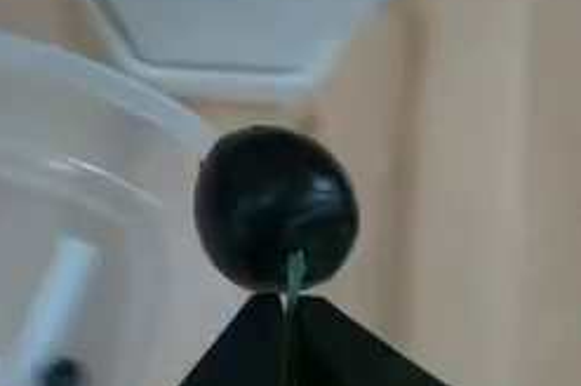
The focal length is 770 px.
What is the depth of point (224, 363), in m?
0.081
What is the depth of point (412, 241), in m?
0.303
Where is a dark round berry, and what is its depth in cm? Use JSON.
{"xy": [276, 201], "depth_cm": 11.1}
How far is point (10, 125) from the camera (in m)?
0.292
